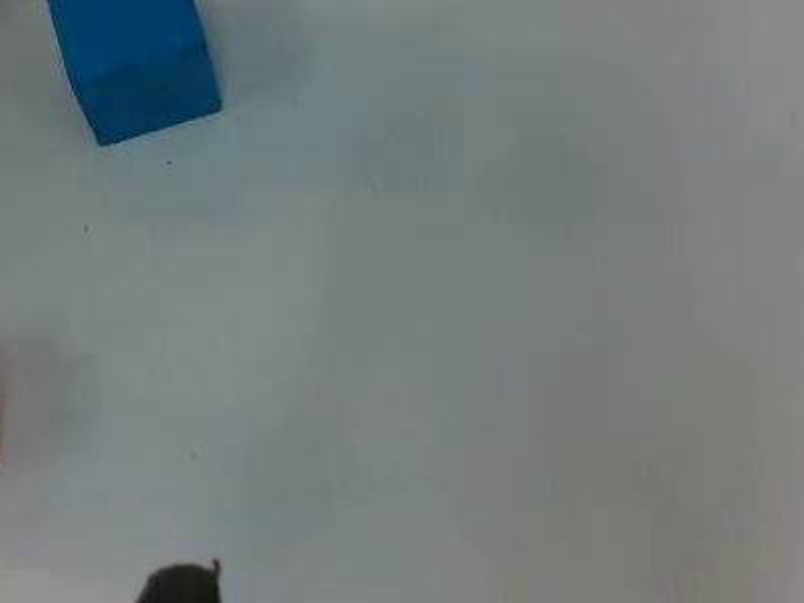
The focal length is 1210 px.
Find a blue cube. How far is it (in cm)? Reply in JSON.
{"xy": [124, 8], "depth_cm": 41.9}
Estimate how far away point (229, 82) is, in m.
0.463
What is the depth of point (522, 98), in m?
0.452
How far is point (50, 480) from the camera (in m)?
0.418
